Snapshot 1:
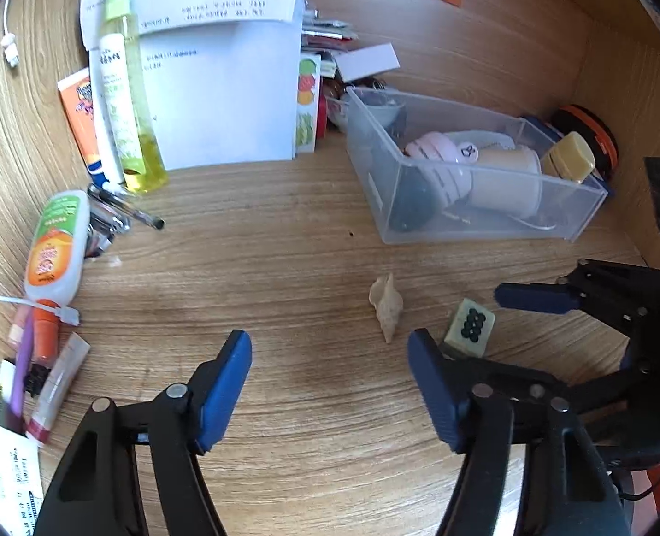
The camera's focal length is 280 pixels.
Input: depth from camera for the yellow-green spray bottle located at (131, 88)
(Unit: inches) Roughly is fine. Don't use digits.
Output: six inches
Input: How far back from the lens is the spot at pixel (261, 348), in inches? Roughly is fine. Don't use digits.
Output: six inches
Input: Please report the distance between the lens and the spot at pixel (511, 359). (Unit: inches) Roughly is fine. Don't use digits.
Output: six inches
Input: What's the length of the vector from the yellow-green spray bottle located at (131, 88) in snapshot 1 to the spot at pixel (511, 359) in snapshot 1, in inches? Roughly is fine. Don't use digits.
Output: fourteen inches
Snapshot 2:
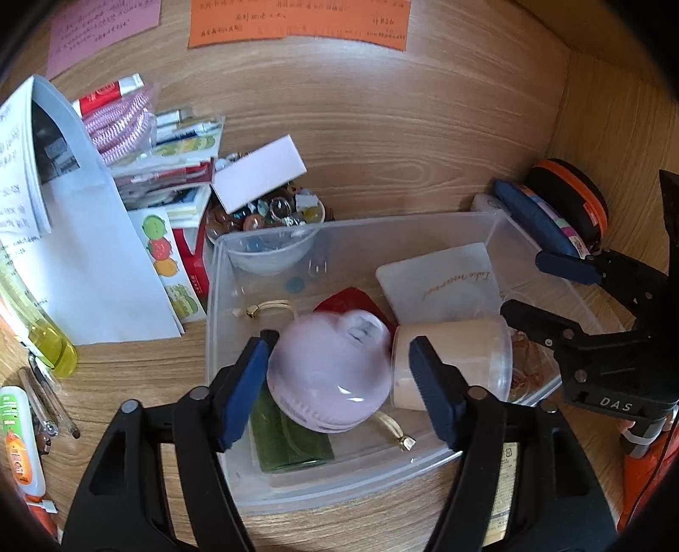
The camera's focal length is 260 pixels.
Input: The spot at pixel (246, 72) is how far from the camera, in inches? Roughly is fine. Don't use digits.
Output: seven inches
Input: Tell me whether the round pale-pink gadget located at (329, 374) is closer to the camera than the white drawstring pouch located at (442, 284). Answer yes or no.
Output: yes
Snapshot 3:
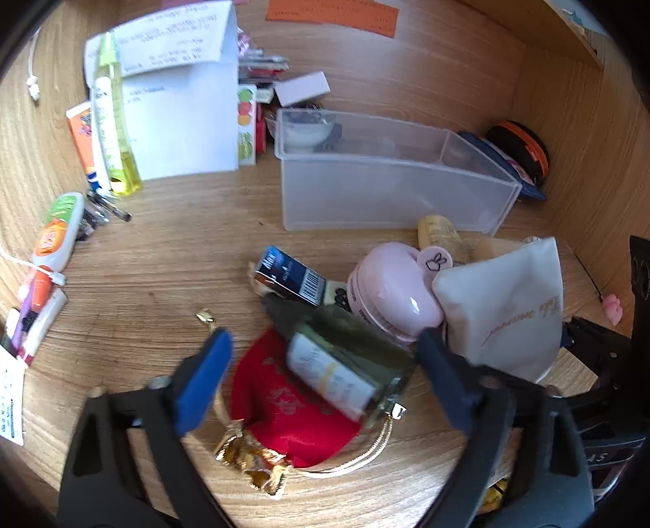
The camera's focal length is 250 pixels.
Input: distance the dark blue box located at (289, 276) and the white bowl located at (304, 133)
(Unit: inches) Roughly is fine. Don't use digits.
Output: nine inches
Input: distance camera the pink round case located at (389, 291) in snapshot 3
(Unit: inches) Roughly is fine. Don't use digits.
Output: five inches
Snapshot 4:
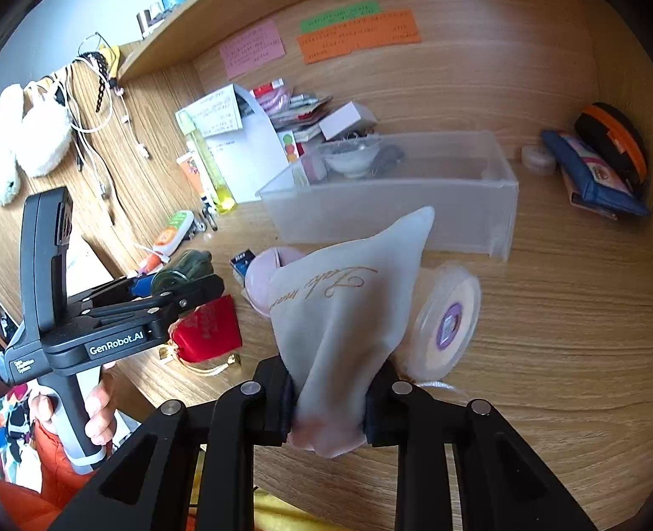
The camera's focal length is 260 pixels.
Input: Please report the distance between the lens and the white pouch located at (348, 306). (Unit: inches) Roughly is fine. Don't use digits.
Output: three inches
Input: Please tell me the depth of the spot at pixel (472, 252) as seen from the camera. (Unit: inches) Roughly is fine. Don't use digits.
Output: eight inches
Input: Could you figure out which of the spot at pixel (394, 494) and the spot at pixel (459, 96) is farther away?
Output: the spot at pixel (459, 96)
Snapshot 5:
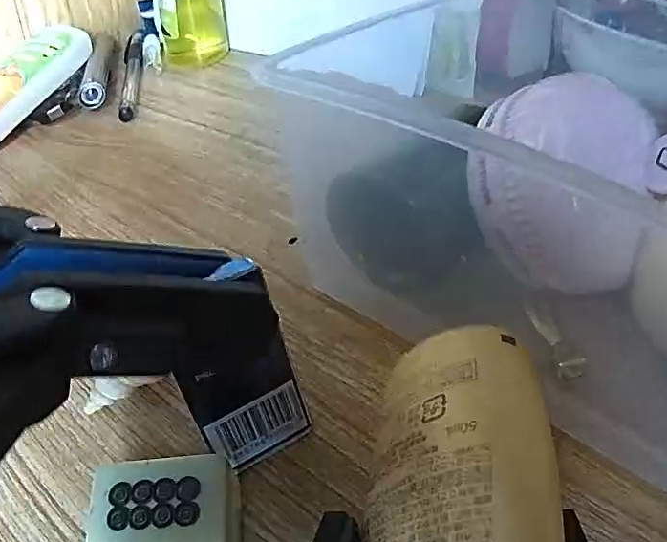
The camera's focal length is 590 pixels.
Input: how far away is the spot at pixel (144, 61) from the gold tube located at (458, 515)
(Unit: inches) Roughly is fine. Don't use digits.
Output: fourteen inches
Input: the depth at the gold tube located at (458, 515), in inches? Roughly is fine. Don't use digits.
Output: three inches
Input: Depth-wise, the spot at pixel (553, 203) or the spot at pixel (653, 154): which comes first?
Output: the spot at pixel (553, 203)
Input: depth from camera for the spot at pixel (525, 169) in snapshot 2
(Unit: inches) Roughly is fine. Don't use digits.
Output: thirteen inches
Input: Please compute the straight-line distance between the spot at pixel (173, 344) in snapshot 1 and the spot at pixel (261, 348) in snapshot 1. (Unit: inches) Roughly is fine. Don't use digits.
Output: two inches
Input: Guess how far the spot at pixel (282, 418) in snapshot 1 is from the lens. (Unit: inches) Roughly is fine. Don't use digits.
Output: five inches
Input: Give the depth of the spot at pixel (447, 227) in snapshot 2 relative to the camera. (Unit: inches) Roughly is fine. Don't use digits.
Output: eight inches
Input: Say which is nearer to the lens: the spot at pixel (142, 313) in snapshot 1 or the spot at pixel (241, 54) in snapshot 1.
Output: the spot at pixel (142, 313) in snapshot 1
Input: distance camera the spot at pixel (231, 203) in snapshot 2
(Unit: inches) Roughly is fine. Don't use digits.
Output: seven inches
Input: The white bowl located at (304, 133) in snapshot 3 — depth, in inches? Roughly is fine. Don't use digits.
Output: twelve inches
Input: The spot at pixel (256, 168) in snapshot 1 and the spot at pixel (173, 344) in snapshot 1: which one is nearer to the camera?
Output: the spot at pixel (173, 344) in snapshot 1
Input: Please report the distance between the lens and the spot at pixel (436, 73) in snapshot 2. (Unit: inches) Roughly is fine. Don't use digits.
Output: eight inches
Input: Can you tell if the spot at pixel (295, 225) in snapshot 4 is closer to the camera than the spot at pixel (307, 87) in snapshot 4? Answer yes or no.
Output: yes
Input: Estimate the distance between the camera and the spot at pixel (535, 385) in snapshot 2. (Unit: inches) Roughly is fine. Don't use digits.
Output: six inches
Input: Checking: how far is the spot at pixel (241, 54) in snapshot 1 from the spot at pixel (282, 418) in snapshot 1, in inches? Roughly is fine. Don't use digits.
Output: eleven inches
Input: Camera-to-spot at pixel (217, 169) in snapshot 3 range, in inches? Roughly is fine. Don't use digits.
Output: eleven inches
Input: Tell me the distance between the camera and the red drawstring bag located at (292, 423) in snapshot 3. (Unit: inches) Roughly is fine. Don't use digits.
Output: four inches
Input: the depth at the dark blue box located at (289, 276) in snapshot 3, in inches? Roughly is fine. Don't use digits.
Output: six inches
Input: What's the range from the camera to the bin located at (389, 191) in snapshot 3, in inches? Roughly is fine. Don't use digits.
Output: eight inches
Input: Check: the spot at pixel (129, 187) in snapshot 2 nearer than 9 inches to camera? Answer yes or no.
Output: yes
